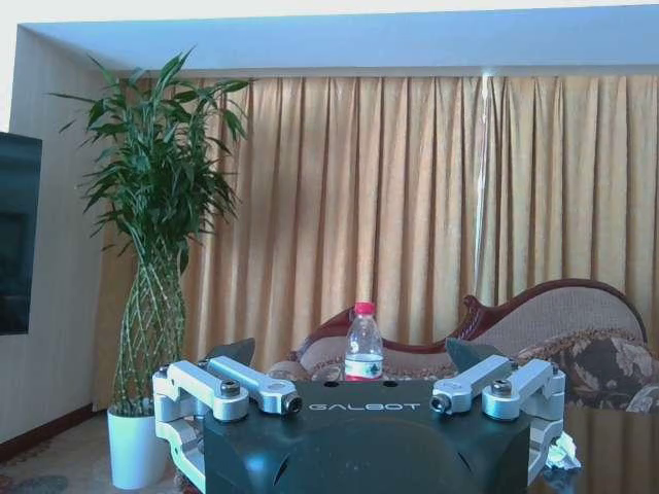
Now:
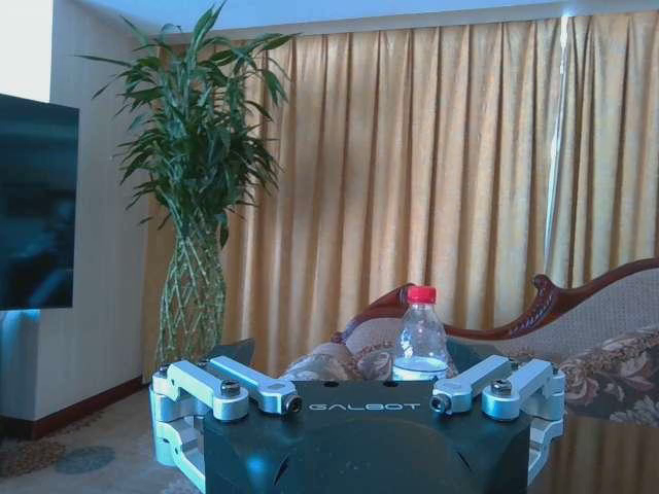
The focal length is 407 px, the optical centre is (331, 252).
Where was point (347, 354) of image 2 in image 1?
[302, 370]
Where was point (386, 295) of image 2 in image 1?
[337, 316]
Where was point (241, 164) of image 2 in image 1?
[202, 195]
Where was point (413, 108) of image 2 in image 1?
[359, 147]
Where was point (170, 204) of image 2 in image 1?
[132, 232]
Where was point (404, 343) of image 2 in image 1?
[351, 342]
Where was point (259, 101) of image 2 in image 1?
[219, 137]
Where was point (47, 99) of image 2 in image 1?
[7, 129]
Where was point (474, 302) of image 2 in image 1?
[415, 320]
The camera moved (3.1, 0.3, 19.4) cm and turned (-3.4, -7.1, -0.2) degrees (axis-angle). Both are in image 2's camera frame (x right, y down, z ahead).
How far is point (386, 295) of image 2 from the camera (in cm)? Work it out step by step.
Same point in image 1: (337, 316)
Lens distortion: small
Corrected for the turn = (337, 316) rotated by (3.4, 7.1, 0.2) degrees = (387, 292)
Parallax in y = 292 - 295 = -3 px, too small to triangulate
Depth: about 189.0 cm
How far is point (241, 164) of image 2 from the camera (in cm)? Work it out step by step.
Same point in image 1: (202, 195)
Lens distortion: small
Corrected for the turn = (202, 195) rotated by (3.4, 7.1, 0.2) degrees = (255, 172)
Parallax in x = 255 - 241 = 14 px
Pixels from centre = 255 - 331 = -76 px
Depth = (focal length * move right - pixels from centre * move ahead) / parallax = (407 * 3.1 - (-76) * 19.4) / 14 = (1261.7 - (-1474.4)) / 14 = 2736.1 / 14 = 195.4 cm
